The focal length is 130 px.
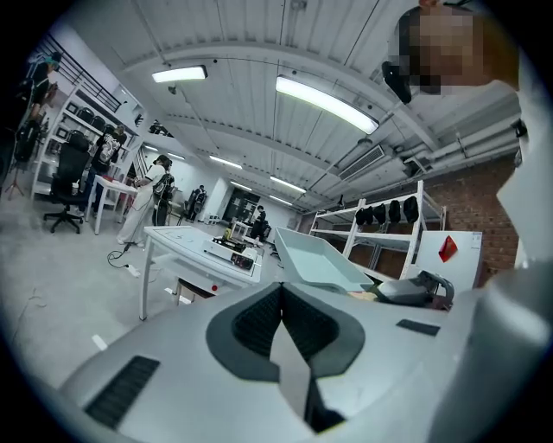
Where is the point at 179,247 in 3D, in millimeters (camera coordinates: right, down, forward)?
(-575, 150, 638)

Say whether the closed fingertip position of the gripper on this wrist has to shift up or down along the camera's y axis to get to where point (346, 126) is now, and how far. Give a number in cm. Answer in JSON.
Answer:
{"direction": "up", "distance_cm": 153.1}

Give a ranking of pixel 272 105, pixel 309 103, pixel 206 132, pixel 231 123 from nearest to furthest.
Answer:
pixel 309 103 → pixel 272 105 → pixel 231 123 → pixel 206 132

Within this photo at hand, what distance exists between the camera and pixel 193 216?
15.806 ft

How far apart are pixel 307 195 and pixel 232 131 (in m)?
3.240

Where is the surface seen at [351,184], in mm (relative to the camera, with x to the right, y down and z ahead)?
(1603, -809, 2654)

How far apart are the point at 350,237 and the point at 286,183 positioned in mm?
2716

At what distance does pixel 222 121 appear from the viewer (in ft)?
8.288

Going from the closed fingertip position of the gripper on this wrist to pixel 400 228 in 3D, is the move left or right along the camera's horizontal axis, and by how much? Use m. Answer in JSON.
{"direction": "right", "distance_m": 1.864}

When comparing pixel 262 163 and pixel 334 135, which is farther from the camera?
pixel 262 163

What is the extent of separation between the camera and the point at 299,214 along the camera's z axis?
5.689 m

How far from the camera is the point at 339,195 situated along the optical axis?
4249 millimetres

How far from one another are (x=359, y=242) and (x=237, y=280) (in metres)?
1.833

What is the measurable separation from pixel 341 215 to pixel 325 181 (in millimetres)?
1477

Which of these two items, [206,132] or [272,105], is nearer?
[272,105]

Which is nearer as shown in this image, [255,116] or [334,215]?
[255,116]

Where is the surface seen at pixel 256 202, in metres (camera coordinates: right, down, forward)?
(-1.005, -0.823, 5.595)

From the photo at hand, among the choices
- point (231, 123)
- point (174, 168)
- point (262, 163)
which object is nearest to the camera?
point (231, 123)

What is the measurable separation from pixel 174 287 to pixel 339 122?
3.182m

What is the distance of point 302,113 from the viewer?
1758 mm

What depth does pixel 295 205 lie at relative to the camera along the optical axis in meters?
5.391

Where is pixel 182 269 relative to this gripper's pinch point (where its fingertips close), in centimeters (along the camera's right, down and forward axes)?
(-67.5, 28.3, 64.4)

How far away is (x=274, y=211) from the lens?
5793 millimetres

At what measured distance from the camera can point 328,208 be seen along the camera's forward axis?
467.9 cm

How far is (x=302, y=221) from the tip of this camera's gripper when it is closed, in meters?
5.798

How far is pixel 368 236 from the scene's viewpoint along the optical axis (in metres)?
1.493

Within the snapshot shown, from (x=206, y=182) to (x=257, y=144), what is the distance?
9.929 ft
